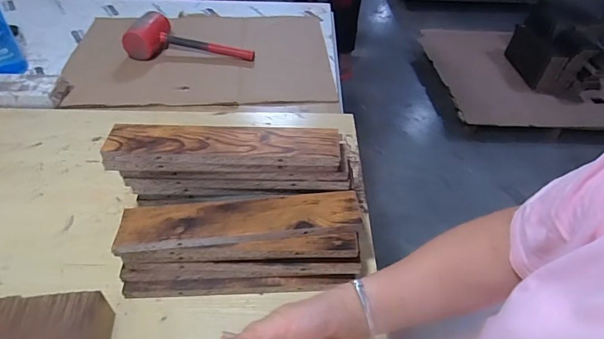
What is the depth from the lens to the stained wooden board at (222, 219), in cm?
53.5
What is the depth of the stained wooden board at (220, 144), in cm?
55.2
